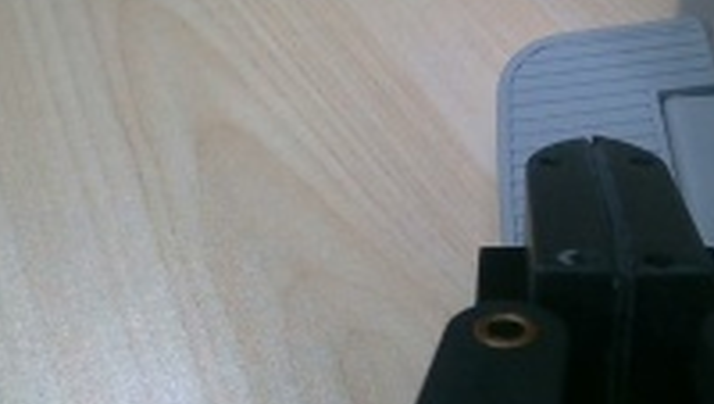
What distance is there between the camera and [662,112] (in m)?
0.109

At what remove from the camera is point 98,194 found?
0.473 ft

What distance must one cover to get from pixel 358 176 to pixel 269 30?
0.139ft

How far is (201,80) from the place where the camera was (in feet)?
0.513

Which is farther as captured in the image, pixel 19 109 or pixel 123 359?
pixel 19 109

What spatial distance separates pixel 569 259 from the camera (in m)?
0.077

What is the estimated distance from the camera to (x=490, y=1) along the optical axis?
159mm

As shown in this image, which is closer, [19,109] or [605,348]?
[605,348]

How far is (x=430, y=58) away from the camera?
0.152 m

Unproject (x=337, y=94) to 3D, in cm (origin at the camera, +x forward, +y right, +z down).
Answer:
(15.0, -0.3, -2.1)

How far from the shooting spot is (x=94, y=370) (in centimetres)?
12.6

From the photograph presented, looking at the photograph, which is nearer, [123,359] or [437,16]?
[123,359]

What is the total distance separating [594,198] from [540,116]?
0.033 meters

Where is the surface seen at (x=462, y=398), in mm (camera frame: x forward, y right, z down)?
(63, 9, 16)

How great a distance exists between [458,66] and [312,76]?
28 mm

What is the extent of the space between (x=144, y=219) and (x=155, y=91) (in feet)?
0.097

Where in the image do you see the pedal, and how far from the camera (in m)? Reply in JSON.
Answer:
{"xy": [612, 101], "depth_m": 0.113}

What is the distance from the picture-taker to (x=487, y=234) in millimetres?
128
